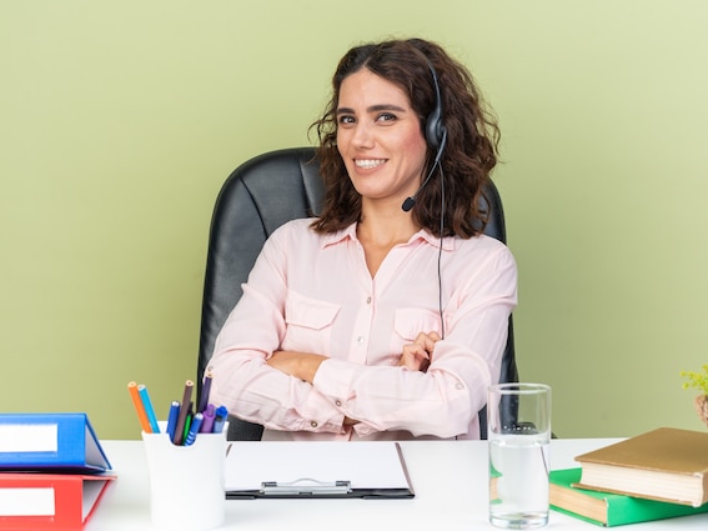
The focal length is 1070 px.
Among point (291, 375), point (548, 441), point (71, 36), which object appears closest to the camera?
point (548, 441)

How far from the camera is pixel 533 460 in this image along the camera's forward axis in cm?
108

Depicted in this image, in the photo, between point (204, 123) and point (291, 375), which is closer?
point (291, 375)

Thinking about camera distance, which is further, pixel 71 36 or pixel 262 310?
pixel 71 36

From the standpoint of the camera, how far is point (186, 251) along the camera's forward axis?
2515 mm

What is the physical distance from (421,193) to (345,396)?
0.54 meters

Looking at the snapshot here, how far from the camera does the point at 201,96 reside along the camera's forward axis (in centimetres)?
249

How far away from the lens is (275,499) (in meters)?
1.20

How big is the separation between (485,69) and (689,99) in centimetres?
48

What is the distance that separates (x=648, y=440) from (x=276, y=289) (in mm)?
985

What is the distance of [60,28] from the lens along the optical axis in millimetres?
2458

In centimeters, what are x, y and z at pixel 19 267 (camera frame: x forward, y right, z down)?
(248, -78, 1)

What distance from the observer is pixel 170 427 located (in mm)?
1080

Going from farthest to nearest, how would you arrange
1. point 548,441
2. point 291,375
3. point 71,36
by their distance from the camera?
point 71,36 > point 291,375 > point 548,441

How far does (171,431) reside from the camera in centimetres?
108

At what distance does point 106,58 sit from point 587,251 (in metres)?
1.21

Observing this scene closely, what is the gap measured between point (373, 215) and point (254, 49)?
1.92ft

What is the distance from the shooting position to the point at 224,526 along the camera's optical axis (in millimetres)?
1100

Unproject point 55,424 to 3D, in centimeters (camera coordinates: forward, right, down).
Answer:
(107, -30, 16)

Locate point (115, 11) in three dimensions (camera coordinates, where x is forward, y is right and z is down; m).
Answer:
(2.47, -0.55, -0.58)

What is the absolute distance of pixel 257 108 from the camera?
8.19 ft

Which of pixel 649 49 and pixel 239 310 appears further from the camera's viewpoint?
pixel 649 49

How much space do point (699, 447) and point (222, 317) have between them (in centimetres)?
113
